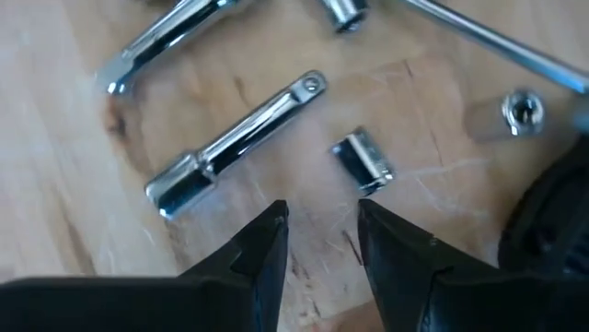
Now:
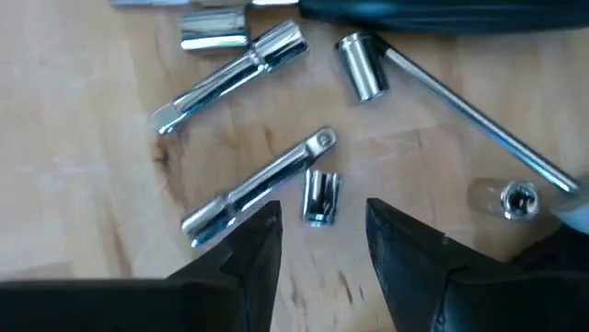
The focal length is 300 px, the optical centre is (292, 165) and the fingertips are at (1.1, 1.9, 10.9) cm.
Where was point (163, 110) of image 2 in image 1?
[110, 65]
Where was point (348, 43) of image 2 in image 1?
out of view
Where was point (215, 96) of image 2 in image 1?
[172, 41]
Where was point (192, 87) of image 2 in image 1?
[142, 33]
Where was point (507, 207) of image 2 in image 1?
[512, 122]
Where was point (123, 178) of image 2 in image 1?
[72, 155]
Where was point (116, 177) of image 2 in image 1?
[63, 156]
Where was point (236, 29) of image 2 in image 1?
out of view
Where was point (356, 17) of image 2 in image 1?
out of view
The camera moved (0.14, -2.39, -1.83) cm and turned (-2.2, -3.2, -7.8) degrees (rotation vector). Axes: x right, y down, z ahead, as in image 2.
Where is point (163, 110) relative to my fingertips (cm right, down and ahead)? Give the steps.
Same point in image 1: (110, 65)
Lens distortion: small
Without the rotation = (110, 65) rotated by (2.2, 3.2, 7.8) degrees = (145, 33)
Disparity in y = 33 − 110 = -77 px
Pixels from centre = 33 − 165 = -132 px
Depth = (focal length × move down − pixels from centre × move ahead) ÷ disparity = (300 × (-2.39) − (-132) × (-1.83)) ÷ (-77) = (-717 − 241.56) ÷ (-77) = -958.56 ÷ (-77) = 12.4 cm
Right of the camera = (x − centre x) × depth ÷ focal length = (163 − 292) × 12.4 ÷ 300 = -5.3 cm
Down from the camera = (y − centre y) × depth ÷ focal length = (110 − 165) × 12.4 ÷ 300 = -2.3 cm
From the fingertips = (right, down, depth) − fingertips = (-5.3, -2.3, 12.4) − (1.1, 1.9, 10.9) = (-6.4, -4.2, 1.5) cm
Would the fingertips close on that exact spot? no
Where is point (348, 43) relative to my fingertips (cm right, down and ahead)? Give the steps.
Same point in image 1: out of view, so can't triangulate
Estimated depth ≈ 11.7 cm
Right of the camera = (x − centre x) × depth ÷ focal length = (348 − 292) × 11.7 ÷ 300 = 2.2 cm
Down from the camera = (y − centre y) × depth ÷ focal length = (43 − 165) × 11.7 ÷ 300 = -4.8 cm
From the fingertips = (right, down, depth) − fingertips = (2.2, -4.8, 11.7) − (1.1, 1.9, 10.9) = (1.1, -6.7, 0.8) cm
Would the fingertips close on that exact spot? no
